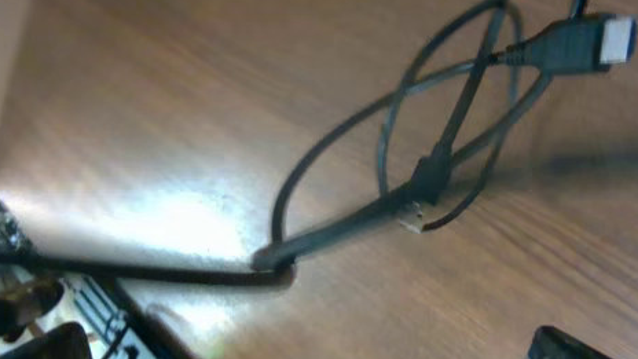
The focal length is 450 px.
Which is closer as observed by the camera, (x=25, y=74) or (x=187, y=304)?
(x=187, y=304)

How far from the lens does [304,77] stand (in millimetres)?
446

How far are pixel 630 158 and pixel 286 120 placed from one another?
11.42 inches

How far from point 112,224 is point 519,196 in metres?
0.51

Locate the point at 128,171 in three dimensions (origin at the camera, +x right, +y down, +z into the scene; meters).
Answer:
(-0.250, -0.011, 0.579)

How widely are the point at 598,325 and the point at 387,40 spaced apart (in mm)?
280

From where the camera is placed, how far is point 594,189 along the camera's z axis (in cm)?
32.1

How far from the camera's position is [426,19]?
38.5 centimetres

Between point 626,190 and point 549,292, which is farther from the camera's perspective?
point 549,292

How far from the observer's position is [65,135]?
25.81 inches

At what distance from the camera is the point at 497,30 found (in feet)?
1.17

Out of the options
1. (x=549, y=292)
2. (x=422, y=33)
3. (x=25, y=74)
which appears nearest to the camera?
(x=549, y=292)

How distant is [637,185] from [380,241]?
195 millimetres

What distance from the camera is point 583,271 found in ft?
1.06

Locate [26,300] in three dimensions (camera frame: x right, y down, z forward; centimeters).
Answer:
(-122.9, 50.8, 181.7)

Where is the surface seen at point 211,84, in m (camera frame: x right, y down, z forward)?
(-0.123, -0.108, 0.508)

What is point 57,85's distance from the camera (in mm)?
667

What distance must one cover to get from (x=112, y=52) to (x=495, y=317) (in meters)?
0.56

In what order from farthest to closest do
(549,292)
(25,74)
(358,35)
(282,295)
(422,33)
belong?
(25,74) > (282,295) > (358,35) > (422,33) > (549,292)

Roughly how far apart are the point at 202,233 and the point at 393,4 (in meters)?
0.32

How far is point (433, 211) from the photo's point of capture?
378 mm

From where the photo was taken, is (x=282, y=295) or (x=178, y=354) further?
(x=178, y=354)

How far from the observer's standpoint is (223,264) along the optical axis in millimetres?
495
